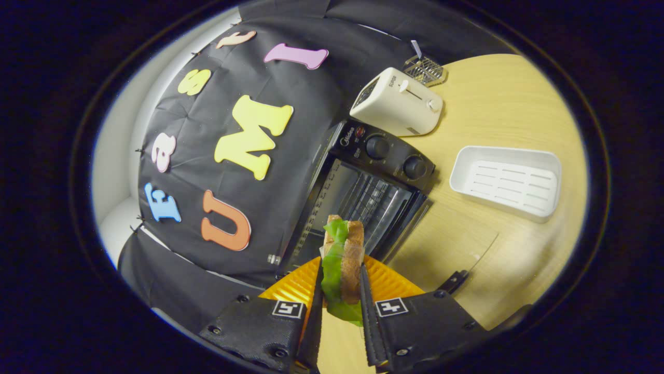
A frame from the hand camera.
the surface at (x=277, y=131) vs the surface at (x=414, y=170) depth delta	360 millimetres
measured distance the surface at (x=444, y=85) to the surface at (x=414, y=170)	319 millimetres
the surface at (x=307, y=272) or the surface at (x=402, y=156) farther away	The surface at (x=402, y=156)
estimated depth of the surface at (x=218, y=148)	582 millimetres
